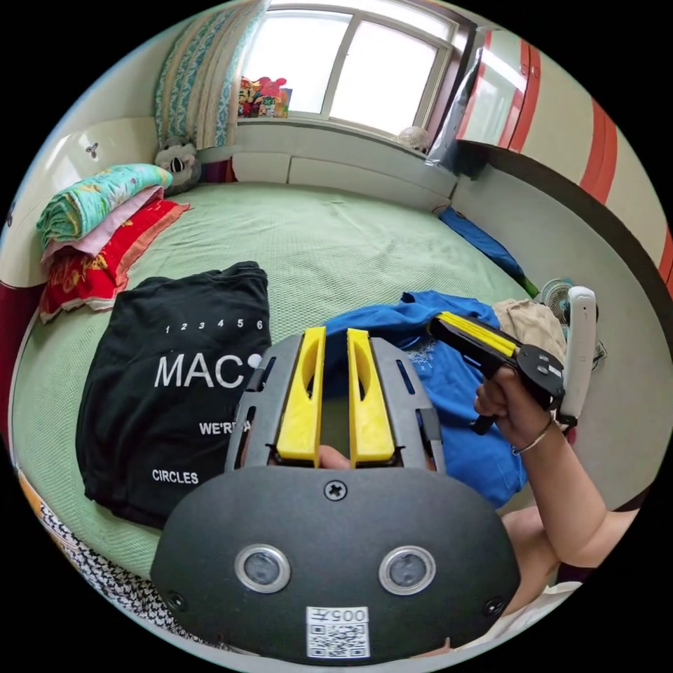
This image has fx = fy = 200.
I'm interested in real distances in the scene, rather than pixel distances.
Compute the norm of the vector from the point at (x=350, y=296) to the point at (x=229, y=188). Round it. 52 inches
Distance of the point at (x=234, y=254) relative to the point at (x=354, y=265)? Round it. 14 inches
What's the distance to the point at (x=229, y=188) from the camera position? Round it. 39 inches
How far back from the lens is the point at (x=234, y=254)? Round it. 20 inches
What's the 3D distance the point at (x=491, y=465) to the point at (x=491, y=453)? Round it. 1 inch
